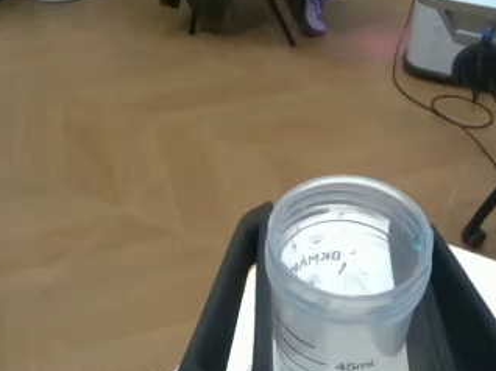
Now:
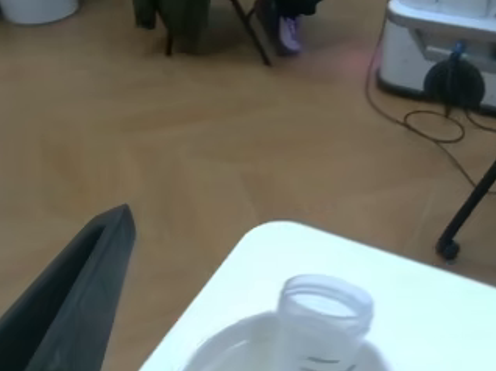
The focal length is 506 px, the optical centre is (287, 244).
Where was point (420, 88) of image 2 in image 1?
[448, 71]
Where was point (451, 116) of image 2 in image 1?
[479, 101]
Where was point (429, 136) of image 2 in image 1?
[456, 121]
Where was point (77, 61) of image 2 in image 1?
[100, 39]
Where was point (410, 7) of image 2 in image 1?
out of view
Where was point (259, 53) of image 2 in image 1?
[284, 34]
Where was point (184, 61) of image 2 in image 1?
[208, 40]
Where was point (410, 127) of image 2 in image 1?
[437, 111]
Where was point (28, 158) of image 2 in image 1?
[52, 136]
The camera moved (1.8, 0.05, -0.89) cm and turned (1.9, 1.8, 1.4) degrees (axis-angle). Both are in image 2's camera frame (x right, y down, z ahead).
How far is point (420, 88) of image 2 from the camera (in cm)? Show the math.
Match in image 1: (448, 71)
Lens distortion: small
With the camera's turn undone = (448, 71) rotated by (-1.9, -1.8, -1.4) degrees = (425, 87)
Shift in x = 425 - 420 = 5 px, too small to triangulate
Depth ≈ 176.5 cm
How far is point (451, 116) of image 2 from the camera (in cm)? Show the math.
Match in image 1: (479, 101)
Lens distortion: small
With the camera's turn undone = (479, 101) rotated by (-1.9, -1.8, -1.4) degrees = (456, 116)
Shift in x = 456 - 451 = 5 px, too small to triangulate
Depth ≈ 171.5 cm
